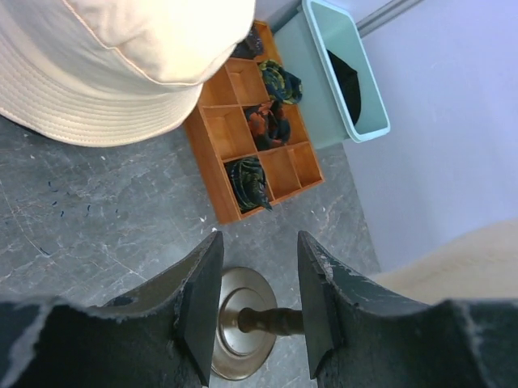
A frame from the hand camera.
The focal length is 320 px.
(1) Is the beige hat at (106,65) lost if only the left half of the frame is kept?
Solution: No
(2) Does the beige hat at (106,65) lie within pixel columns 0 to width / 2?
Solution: Yes
